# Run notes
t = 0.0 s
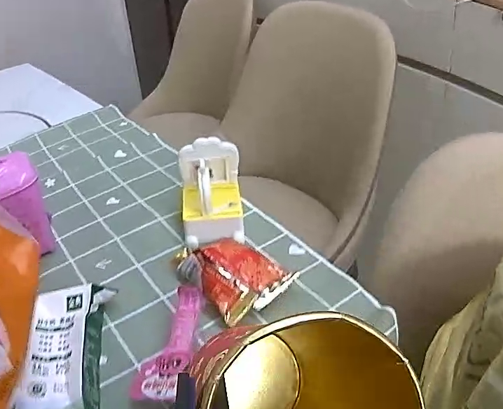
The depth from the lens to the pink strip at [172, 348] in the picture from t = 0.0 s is 288 millimetres.
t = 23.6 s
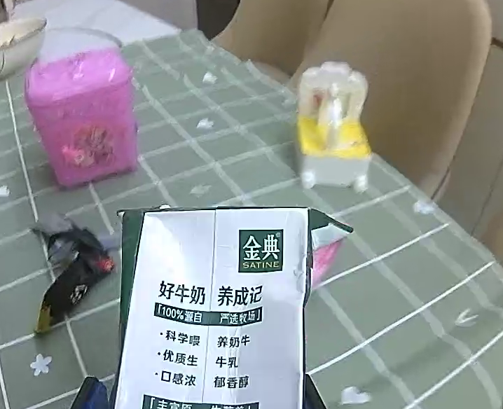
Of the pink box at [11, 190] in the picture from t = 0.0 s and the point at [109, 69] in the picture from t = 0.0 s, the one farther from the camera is the point at [109, 69] in the picture from t = 0.0 s.
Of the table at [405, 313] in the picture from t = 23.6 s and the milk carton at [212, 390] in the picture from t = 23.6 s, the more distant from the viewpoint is the table.
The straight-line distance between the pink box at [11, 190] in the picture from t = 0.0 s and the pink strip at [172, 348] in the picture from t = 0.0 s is 201 millimetres.
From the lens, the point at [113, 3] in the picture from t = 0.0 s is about 1945 millimetres away.
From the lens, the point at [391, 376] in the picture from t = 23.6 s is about 219 millimetres away.
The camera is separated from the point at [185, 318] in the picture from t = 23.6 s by 112 millimetres.
